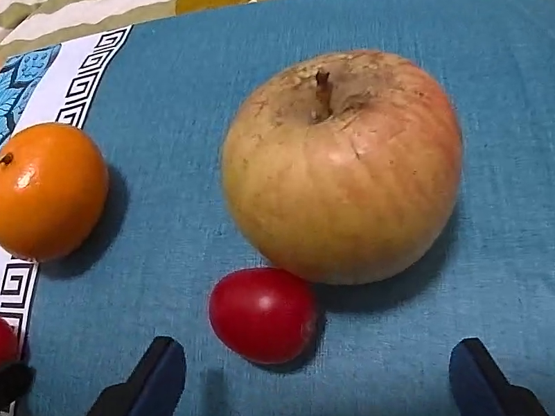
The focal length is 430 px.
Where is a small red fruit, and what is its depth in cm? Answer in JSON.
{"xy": [262, 310], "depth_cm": 12.2}
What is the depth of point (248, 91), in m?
0.20
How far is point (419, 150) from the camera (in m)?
0.10
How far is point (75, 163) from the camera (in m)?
0.15
